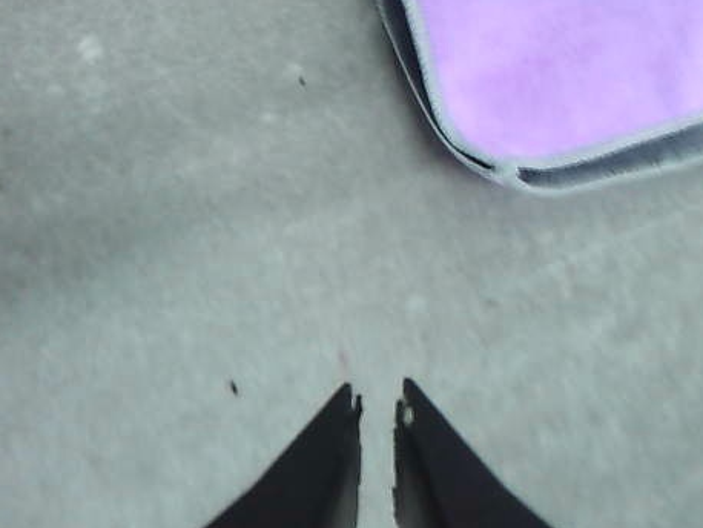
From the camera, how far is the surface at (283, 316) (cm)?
27.9 cm
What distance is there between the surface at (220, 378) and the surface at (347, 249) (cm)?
7.1 cm
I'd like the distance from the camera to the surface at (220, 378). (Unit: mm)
272 mm
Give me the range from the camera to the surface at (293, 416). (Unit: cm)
27.8 cm
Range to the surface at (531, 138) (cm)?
29.4 cm
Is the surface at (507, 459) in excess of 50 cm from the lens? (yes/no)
No
